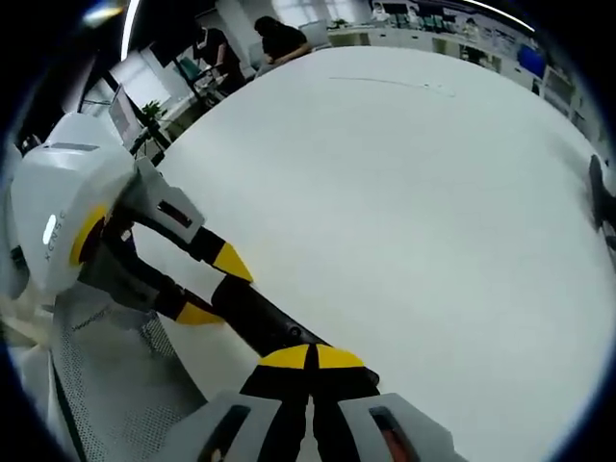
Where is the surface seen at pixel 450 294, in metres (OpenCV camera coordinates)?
(0.106, 0.035, 0.123)

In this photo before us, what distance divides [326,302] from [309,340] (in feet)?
0.106

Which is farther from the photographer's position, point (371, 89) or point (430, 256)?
point (371, 89)

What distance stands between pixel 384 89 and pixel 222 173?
0.332 metres

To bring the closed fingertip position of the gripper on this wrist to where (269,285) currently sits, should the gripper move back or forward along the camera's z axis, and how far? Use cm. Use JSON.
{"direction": "forward", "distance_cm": 4.4}

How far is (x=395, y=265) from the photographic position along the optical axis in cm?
14.7

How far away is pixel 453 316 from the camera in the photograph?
11.5 cm

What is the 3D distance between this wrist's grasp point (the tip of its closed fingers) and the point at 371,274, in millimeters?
54

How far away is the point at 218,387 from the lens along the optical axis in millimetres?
137

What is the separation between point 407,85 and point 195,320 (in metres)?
0.500

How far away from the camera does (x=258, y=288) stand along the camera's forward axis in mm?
173

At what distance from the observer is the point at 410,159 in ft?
0.616

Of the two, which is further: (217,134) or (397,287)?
(217,134)

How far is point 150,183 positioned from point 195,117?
7.114 ft

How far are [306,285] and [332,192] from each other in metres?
0.096

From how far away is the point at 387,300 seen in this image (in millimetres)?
138

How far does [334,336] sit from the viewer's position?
0.452 ft

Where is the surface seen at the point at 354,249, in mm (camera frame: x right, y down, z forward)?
(37, 2, 163)

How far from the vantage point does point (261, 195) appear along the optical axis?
0.226 m

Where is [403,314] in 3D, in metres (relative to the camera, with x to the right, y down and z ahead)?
(0.067, 0.048, 0.129)

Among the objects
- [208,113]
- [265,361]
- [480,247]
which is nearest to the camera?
[265,361]

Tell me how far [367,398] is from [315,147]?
10.22 inches

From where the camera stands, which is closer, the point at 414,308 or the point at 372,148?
the point at 414,308

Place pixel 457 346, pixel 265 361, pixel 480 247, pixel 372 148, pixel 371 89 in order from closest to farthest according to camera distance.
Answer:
pixel 265 361
pixel 457 346
pixel 480 247
pixel 372 148
pixel 371 89

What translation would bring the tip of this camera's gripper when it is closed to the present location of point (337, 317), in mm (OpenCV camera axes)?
(9, -4, 16)

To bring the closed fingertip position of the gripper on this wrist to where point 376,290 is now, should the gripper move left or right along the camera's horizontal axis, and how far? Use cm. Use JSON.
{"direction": "right", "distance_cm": 3.9}

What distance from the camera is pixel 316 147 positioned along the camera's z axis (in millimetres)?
239
